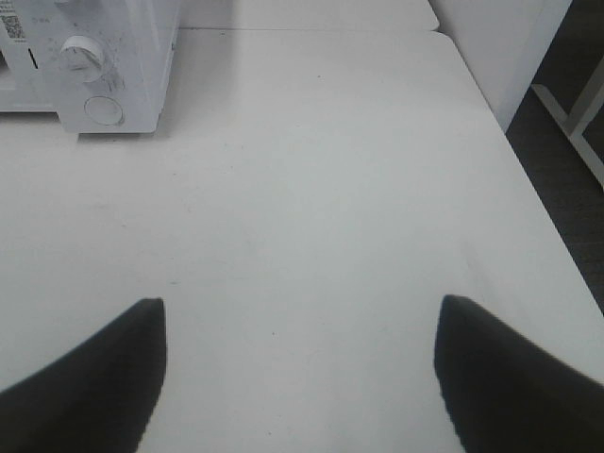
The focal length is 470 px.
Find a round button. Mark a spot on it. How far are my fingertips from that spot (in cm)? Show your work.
Where the fingertips would meet: pixel (302, 331), depth ≈ 12.0 cm
Round button: pixel (104, 110), depth ≈ 47.6 cm
Forward = object depth - fingertip depth = 47.6 - 12.0 = 35.6 cm
Right of the fingertips ≈ -19.8 cm
Down from the fingertips ≈ -12.9 cm
Distance = √(forward² + right² + down²) = √(35.6² + (-19.8)² + (-12.9)²) = 42.7 cm
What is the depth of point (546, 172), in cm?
159.8
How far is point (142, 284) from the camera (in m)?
0.406
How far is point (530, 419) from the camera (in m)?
0.079
